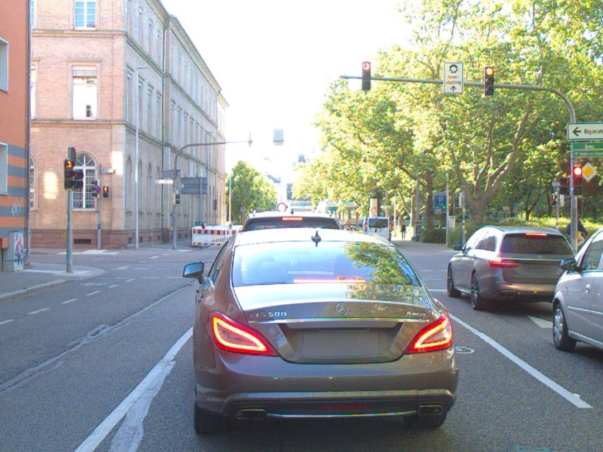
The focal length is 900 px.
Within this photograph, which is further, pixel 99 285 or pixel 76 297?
pixel 99 285

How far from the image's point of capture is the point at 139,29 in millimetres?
48403

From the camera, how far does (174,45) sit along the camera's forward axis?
195 ft

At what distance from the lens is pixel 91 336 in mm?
12248

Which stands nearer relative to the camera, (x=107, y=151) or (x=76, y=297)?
(x=76, y=297)

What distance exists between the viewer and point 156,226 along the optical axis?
2132 inches

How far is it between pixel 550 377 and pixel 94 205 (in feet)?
125

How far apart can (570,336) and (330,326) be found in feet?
20.0

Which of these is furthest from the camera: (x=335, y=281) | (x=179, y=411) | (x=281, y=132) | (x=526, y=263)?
(x=281, y=132)

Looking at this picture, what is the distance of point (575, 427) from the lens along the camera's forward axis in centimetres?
678

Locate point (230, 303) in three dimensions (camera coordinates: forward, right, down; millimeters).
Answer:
(5680, -450, 466)

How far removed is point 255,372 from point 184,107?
2361 inches

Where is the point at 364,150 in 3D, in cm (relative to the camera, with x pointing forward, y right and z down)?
(6999, 491, -561)

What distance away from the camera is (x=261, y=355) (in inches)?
222

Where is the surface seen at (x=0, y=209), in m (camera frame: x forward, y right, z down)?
(24.96, -8.25, -0.43)

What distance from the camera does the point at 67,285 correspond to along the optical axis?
865 inches

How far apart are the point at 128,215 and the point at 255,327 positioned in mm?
40751

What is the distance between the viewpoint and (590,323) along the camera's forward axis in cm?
1020

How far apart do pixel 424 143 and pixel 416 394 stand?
47.9m

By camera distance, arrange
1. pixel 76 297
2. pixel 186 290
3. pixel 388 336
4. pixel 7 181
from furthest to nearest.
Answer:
pixel 7 181 → pixel 186 290 → pixel 76 297 → pixel 388 336

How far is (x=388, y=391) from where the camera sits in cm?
565

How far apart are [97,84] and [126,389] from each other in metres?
37.8

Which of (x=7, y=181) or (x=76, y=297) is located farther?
(x=7, y=181)
